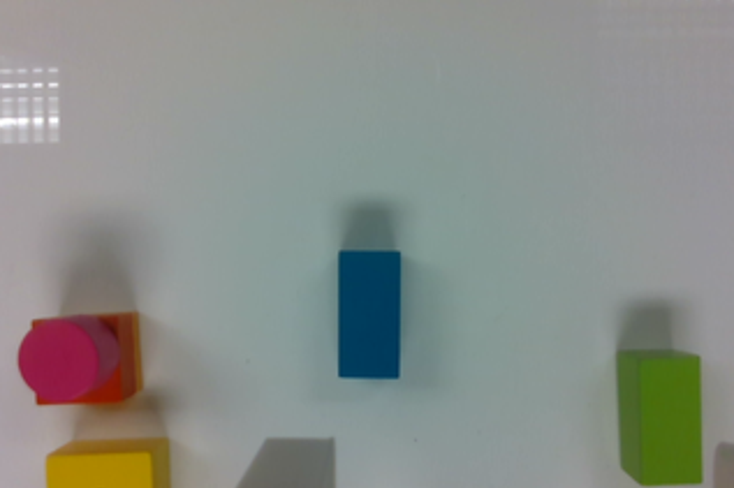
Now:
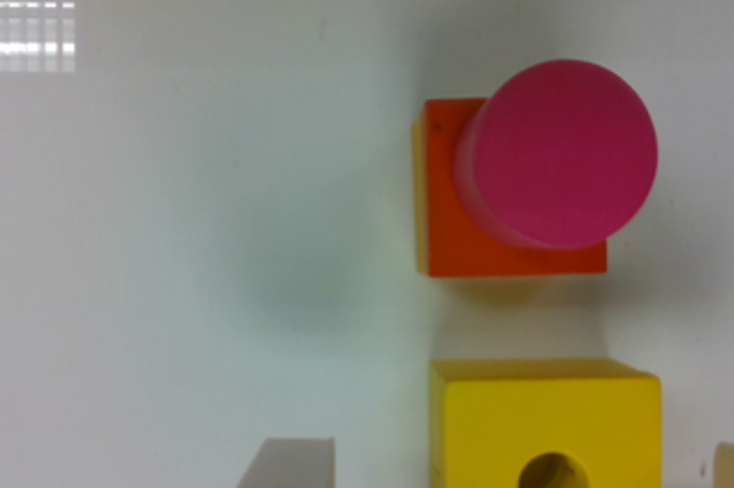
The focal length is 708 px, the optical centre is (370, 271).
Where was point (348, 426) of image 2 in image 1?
[29, 475]
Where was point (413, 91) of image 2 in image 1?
[57, 298]
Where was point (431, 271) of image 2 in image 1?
[37, 401]
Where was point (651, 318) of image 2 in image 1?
[189, 414]
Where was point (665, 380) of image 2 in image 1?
[198, 447]
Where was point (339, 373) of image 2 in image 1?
[23, 447]
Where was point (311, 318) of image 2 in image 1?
[8, 418]
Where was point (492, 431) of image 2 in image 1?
[69, 479]
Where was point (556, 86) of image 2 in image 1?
[51, 329]
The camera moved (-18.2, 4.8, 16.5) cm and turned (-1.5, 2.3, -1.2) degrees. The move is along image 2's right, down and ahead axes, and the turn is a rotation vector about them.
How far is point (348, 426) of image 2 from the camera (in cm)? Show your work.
Same point in image 1: (29, 475)
Lens distortion: small
Corrected for the turn = (29, 475) rotated by (1.5, -2.3, 1.2) degrees = (-8, 451)
Shift in x = -8 - 348 = -356 px
Pixels from centre = -8 - 370 = -378 px
Depth = (focal length · move right - pixels from centre · move ahead) / shift = (708 · (-18.2) - (-378) · 16.5) / (-356) = (-12885.6 - (-6237)) / (-356) = -6648.6 / (-356) = 18.7 cm
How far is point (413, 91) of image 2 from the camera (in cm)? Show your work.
Same point in image 1: (57, 298)
Lens distortion: small
Corrected for the turn = (57, 298) rotated by (1.5, -2.3, 1.2) degrees = (22, 273)
Shift in x = 22 - 413 = -391 px
Pixels from centre = 22 - 370 = -348 px
Depth = (focal length · move right - pixels from centre · move ahead) / shift = (708 · (-18.2) - (-348) · 16.5) / (-391) = (-12885.6 - (-5742)) / (-391) = -7143.6 / (-391) = 18.3 cm
